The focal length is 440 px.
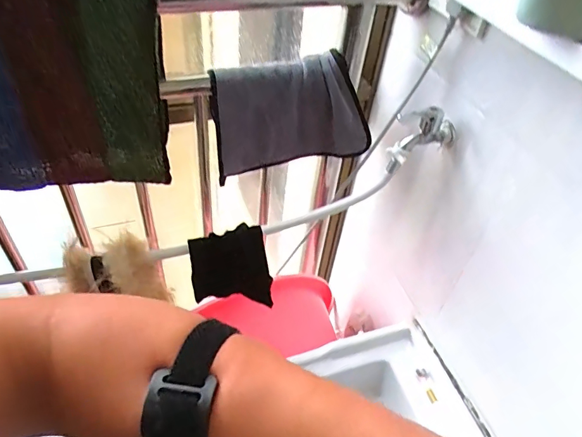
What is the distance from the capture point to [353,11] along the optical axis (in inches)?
25.82

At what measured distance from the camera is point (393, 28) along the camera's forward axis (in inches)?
29.66

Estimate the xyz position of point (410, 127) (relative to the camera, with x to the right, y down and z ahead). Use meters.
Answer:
(0.172, -0.131, 0.634)

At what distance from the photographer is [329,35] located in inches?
27.76

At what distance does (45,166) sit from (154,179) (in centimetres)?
14.9

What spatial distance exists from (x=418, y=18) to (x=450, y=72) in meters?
0.104

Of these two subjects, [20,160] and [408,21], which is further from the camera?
[408,21]

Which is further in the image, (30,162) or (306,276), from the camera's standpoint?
(306,276)

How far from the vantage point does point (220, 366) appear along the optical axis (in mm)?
238

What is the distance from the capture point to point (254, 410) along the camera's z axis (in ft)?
0.728

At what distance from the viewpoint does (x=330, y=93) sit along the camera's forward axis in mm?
724

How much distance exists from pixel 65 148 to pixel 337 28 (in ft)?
1.453

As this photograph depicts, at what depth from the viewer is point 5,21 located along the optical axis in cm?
47.2

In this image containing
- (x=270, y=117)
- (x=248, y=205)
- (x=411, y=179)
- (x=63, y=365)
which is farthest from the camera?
(x=248, y=205)

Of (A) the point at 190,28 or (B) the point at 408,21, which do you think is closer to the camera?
(A) the point at 190,28

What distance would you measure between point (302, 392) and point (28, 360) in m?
0.142

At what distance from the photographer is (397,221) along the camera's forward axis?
101.8 centimetres

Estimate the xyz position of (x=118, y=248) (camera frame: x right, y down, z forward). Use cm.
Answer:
(-25.3, 4.4, 64.6)

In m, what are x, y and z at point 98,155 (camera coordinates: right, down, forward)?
(-0.277, -0.090, 0.632)

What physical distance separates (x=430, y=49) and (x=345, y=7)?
0.145 m

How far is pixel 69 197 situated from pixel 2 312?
46.4cm

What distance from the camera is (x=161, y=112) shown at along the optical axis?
64.2 cm

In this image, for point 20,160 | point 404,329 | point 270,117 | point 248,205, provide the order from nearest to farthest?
point 20,160 < point 270,117 < point 404,329 < point 248,205
